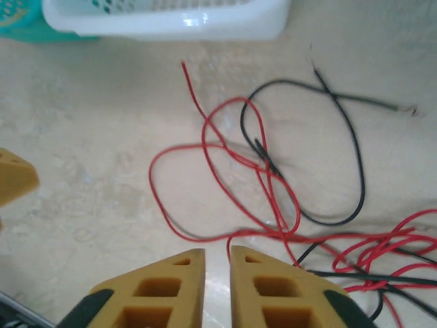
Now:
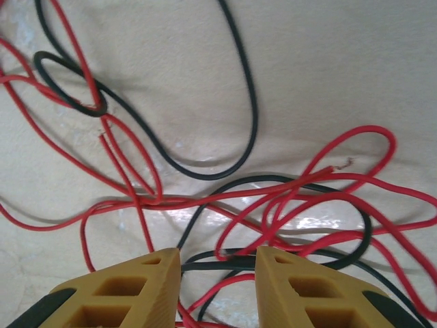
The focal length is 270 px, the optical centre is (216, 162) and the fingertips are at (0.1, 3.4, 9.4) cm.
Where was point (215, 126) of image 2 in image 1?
[334, 194]
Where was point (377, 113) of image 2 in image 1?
out of view
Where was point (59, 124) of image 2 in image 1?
[229, 176]
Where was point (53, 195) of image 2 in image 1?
[207, 219]
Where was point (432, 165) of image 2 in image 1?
out of view
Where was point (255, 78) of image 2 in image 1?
[365, 172]
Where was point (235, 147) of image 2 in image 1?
[346, 210]
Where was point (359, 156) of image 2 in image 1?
[430, 228]
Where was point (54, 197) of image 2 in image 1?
[207, 220]
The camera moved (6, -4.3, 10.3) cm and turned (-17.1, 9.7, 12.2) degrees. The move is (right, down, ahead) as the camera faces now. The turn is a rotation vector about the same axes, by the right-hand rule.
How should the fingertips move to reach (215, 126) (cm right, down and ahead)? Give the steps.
In image 1: (334, 194)
Lens distortion: small
Without the rotation = (334, 194) rotated by (17.1, -9.7, -12.2) degrees = (280, 93)
Shift in x = 280 - 215 = 65 px
Pixels from centre = 280 - 216 = 64 px
Depth = (focal length * move right - pixels from centre * move ahead) / shift = (270 * 6 - 64 * 10.3) / 65 = (1620 - 659.2) / 65 = 960.8 / 65 = 14.8 cm
Right of the camera = (x - centre x) * depth / focal length = (215 - 216) * 14.8 / 270 = -0.1 cm
Down from the camera = (y - centre y) * depth / focal length = (126 - 162) * 14.8 / 270 = -2.0 cm
From the fingertips = (right, down, depth) - fingertips = (-0.1, -2.0, 14.8) - (0.1, 3.4, 9.4) = (-0.2, -5.4, 5.4) cm
Between the fingers? no
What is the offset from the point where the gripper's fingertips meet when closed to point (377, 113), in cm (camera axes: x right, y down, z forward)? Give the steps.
In image 1: out of view, so can't triangulate
Depth ~ 12.2 cm
Right of the camera ~ 7.4 cm
Down from the camera ~ -2.3 cm
From the fingertips = (right, down, depth) - fingertips = (7.4, -2.3, 12.2) - (0.1, 3.4, 9.4) = (7.3, -5.7, 2.8) cm
Between the fingers? no
